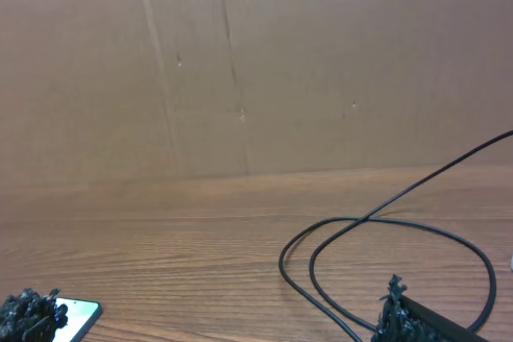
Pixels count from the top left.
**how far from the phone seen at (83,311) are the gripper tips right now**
Estimated at 33.6 centimeters.

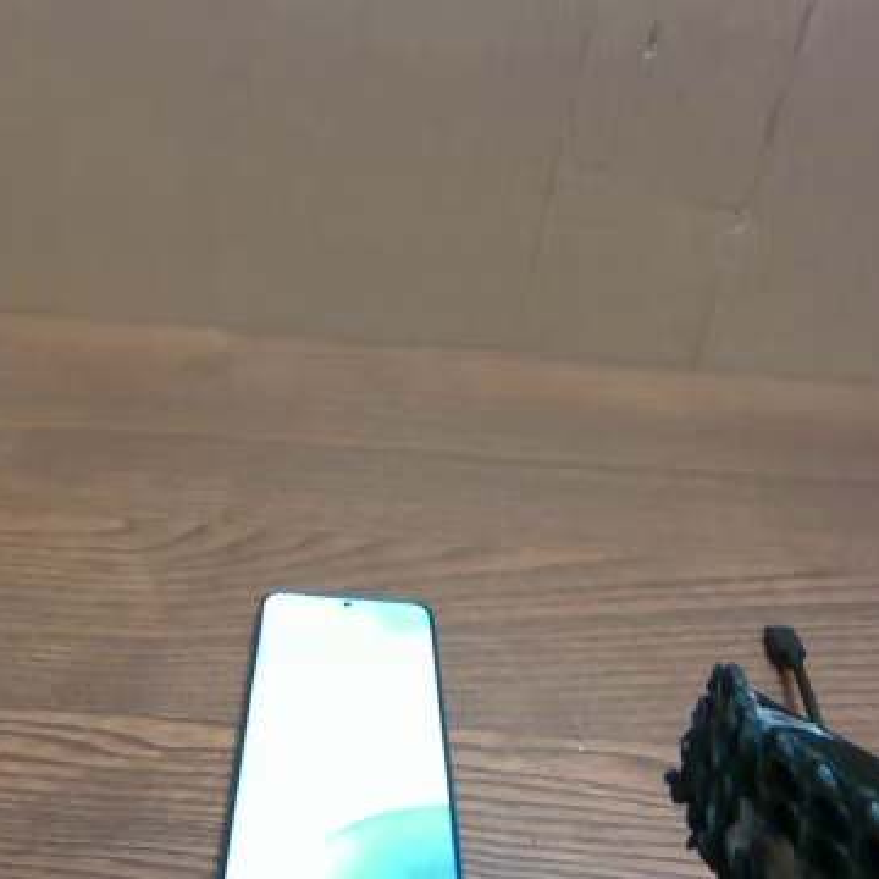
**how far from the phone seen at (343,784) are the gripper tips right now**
Estimated at 19.3 centimeters.

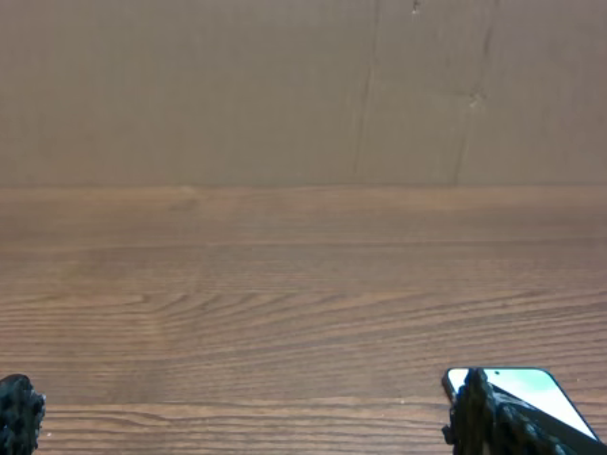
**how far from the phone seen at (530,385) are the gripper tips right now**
Estimated at 28.7 centimeters.

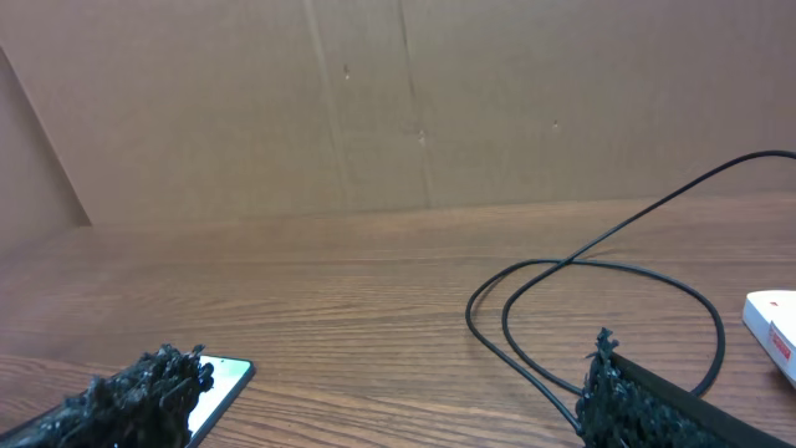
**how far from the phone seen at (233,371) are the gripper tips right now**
Estimated at 33.6 centimeters.

